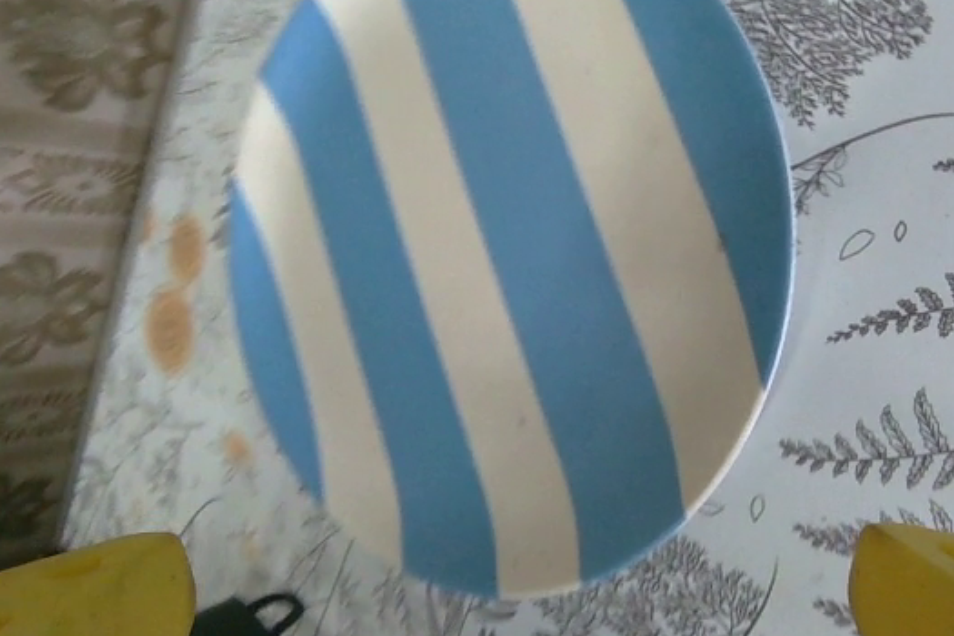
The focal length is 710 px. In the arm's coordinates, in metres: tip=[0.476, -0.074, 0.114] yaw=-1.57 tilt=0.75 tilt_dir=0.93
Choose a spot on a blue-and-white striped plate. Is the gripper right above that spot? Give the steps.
Blue-and-white striped plate: pixel (513, 229)
Where the gripper would land: (738, 441)
Gap right in the image ≈ -0.067 m
Gap up in the image ≈ 0.052 m
Image right, in the arm's axes = (cos(yaw), sin(yaw)) = (cos(-1.57), sin(-1.57)) = (0.001, -1.000)
Image up, in the arm's axes = (-sin(yaw), cos(yaw)) = (1.000, 0.001)
Move = gap right · image right + gap up · image up = -0.067 · (0.001, -1.000) + 0.052 · (1.000, 0.001) = (0.052, 0.067) m
Goal = tip + move = (0.476, -0.074) + (0.052, 0.067) = (0.528, -0.007) m
Length of the move = √(0.052² + 0.067²) = 0.085 m
Lined up (within 0.02 m)? 0.085 ≥ 0.02, so no
